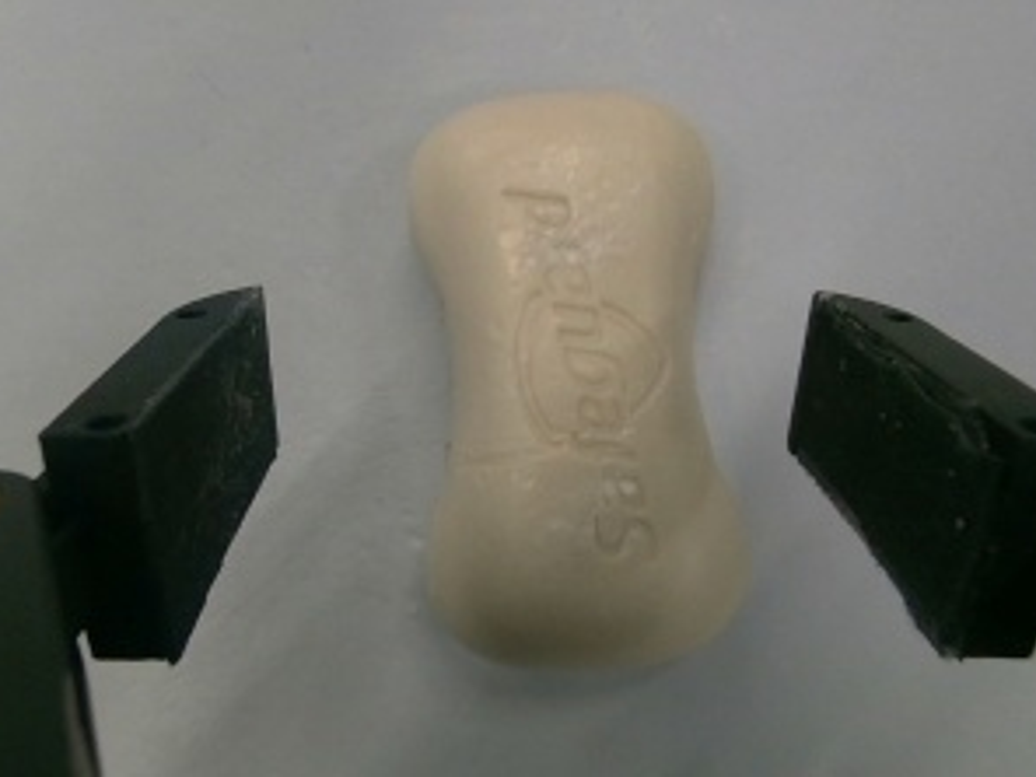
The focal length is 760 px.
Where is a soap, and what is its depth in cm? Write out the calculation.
Position in the image: (586, 568)
Edge pixels: (565, 96), (592, 666)
Size in the image = √((592 - 565)² + (666 - 96)²) = 571 px
True size ≈ 9.0 cm
Depth = focal length · true size / size in the image = 760 · 9.0 / 571 = 12.0 cm
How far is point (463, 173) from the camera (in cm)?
11.9
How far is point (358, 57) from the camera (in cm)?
15.0
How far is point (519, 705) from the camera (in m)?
0.14
